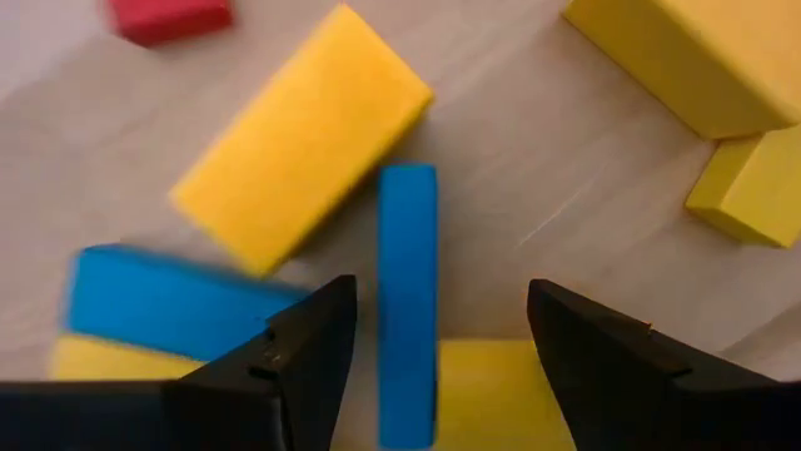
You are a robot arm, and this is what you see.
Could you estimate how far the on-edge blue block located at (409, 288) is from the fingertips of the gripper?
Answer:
0.6 in
